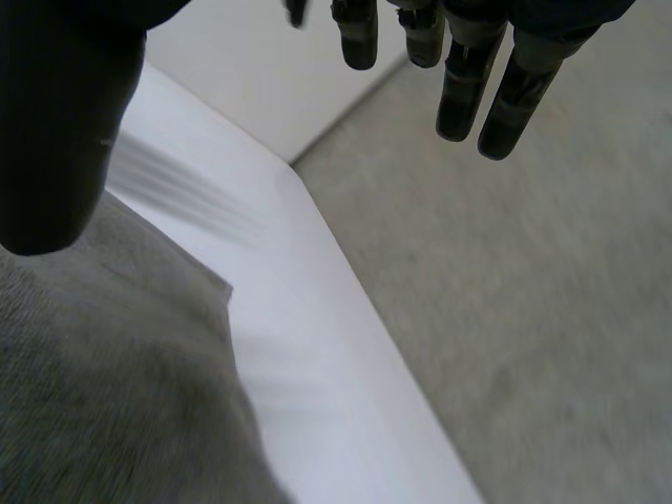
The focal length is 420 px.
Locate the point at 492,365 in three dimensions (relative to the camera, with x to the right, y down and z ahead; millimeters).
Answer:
(223, 163, 571)

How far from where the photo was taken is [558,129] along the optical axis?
2.035 feet

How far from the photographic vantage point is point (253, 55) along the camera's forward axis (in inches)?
27.08

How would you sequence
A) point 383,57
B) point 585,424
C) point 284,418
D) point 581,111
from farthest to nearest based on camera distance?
point 383,57 > point 581,111 > point 585,424 > point 284,418

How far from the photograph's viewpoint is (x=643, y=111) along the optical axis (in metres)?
0.56

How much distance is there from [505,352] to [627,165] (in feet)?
0.99

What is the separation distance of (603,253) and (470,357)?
223 millimetres

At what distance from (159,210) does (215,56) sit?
399 mm

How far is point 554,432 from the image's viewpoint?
19.99 inches

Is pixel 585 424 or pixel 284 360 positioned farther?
pixel 585 424

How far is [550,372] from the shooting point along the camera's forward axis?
53.1 centimetres

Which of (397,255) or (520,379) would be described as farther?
(397,255)

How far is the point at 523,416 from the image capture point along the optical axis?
532 millimetres

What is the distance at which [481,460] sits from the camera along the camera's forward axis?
542mm

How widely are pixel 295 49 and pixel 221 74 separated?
0.14 metres

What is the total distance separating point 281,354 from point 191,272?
112 millimetres

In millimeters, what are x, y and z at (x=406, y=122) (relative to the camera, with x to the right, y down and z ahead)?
(142, -240, 786)

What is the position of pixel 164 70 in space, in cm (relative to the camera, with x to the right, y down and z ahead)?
(-26.3, -27.8, 64.3)

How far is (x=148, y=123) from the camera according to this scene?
47.0 centimetres

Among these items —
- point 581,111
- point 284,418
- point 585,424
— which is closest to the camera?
point 284,418

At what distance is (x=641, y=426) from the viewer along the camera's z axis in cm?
46.5

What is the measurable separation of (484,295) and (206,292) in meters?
0.42
